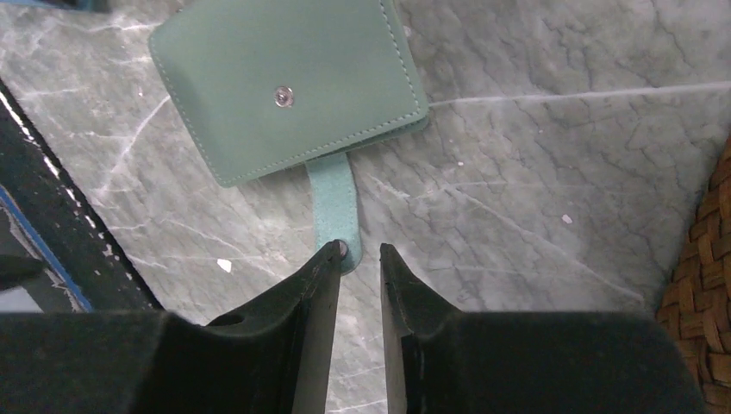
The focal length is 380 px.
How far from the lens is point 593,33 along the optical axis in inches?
4.97

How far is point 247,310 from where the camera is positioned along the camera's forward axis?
8.1cm

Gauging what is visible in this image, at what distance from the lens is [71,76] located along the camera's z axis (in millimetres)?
204

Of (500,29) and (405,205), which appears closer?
(500,29)

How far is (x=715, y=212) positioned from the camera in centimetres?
12.1

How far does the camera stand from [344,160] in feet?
0.557

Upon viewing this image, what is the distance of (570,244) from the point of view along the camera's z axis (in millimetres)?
155

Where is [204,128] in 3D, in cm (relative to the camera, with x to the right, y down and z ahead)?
(-7.4, -3.4, 16.4)

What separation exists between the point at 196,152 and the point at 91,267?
143mm

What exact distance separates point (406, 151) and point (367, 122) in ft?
0.087

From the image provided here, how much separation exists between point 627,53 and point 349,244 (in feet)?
0.434

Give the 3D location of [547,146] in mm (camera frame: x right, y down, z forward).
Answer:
(68, -23, 144)

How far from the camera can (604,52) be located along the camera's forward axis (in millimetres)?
127

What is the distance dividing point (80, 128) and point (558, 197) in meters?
0.257

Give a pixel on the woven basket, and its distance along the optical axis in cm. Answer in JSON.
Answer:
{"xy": [711, 302], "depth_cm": 11.7}

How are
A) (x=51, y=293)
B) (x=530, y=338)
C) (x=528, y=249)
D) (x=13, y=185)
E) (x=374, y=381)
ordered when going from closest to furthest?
1. (x=530, y=338)
2. (x=528, y=249)
3. (x=374, y=381)
4. (x=13, y=185)
5. (x=51, y=293)

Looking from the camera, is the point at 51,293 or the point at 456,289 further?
the point at 51,293

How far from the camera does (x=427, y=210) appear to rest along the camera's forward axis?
6.64 inches
